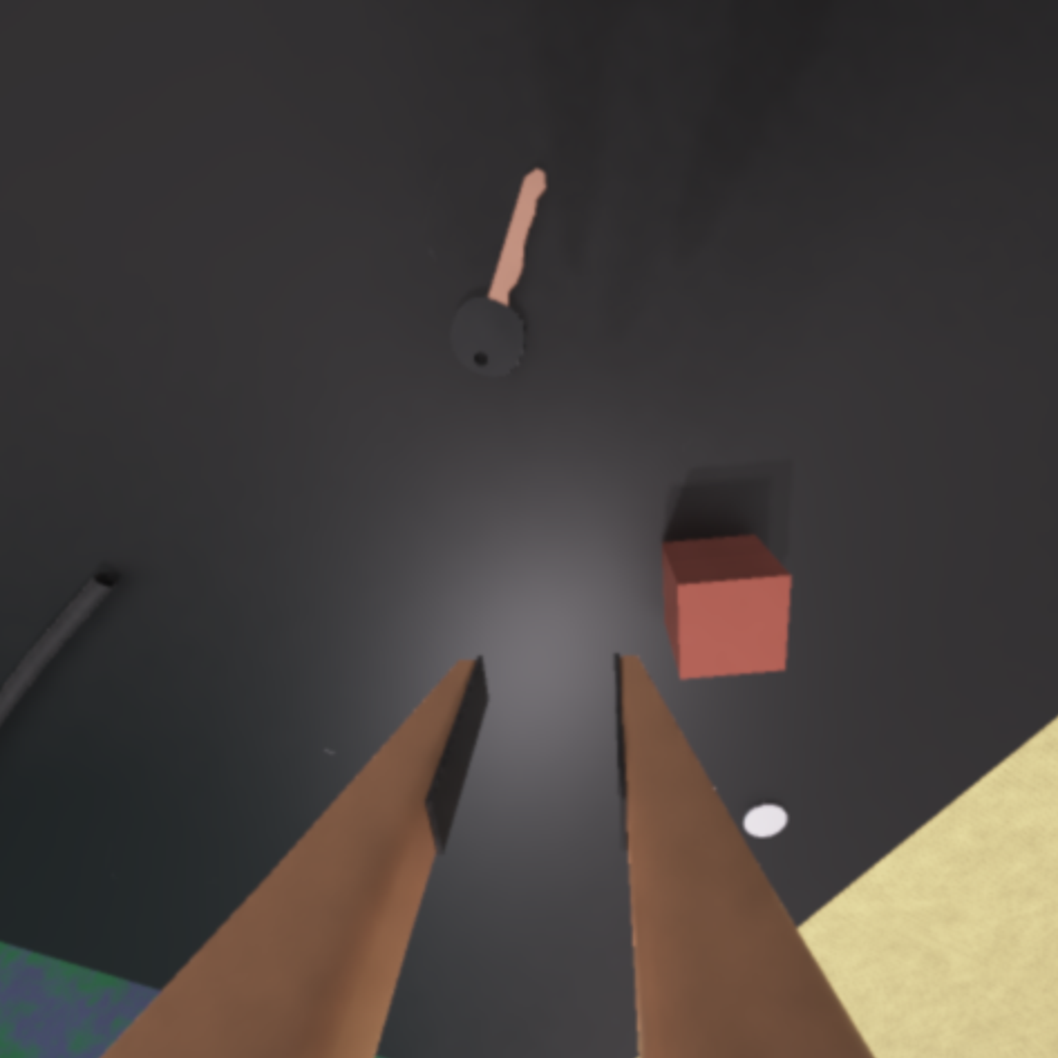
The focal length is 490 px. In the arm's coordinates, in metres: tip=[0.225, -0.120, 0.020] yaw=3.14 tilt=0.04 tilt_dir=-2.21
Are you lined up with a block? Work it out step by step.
Block: pixel (725, 607)
Going straight down, the gripper lands at: (567, 515)
Offset right in the picture ≈ 0.046 m
Offset up in the picture ≈ -0.019 m
Picture right, in the arm's axes = (cos(yaw), sin(yaw)) = (cos(3.14), sin(3.14)) = (-1.000, 0.002)
Picture up, in the arm's axes = (-sin(yaw), cos(yaw)) = (-0.002, -1.000)
Move = offset right × picture right + offset up × picture up = 0.046 × (-1.000, 0.002) + (-0.019) × (-0.002, -1.000) = (-0.046, 0.019) m
New position = tip + move = (0.225, -0.120) + (-0.046, 0.019) = (0.179, -0.101) m
Distance to move = √((-0.046)² + 0.019²) = 0.050 m
Lined up (within 0.02 m)? 0.050 ≥ 0.02, so no
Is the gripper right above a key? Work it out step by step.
Key: pixel (493, 312)
Going straight down, the gripper lands at: (567, 515)
Offset right in the picture ≈ -0.018 m
Offset up in the picture ≈ 0.063 m
Picture right, in the arm's axes = (cos(yaw), sin(yaw)) = (cos(3.14), sin(3.14)) = (-1.000, 0.002)
Picture up, in the arm's axes = (-sin(yaw), cos(yaw)) = (-0.002, -1.000)
Move = offset right × picture right + offset up × picture up = -0.018 × (-1.000, 0.002) + 0.063 × (-0.002, -1.000) = (0.018, -0.063) m
New position = tip + move = (0.225, -0.120) + (0.018, -0.063) = (0.243, -0.183) m
Distance to move = √(0.018² + (-0.063)²) = 0.066 m
Lined up (within 0.02 m)? 0.066 ≥ 0.02, so no
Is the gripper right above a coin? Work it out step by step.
Coin: pixel (763, 819)
Going straight down, the gripper lands at: (567, 515)
Offset right in the picture ≈ 0.079 m
Offset up in the picture ≈ -0.144 m
Picture right, in the arm's axes = (cos(yaw), sin(yaw)) = (cos(3.14), sin(3.14)) = (-1.000, 0.002)
Picture up, in the arm's axes = (-sin(yaw), cos(yaw)) = (-0.002, -1.000)
Move = offset right × picture right + offset up × picture up = 0.079 × (-1.000, 0.002) + (-0.144) × (-0.002, -1.000) = (-0.079, 0.144) m
New position = tip + move = (0.225, -0.120) + (-0.079, 0.144) = (0.146, 0.024) m
Distance to move = √((-0.079)² + 0.144²) = 0.164 m
Lined up (within 0.02 m)? 0.164 ≥ 0.02, so no
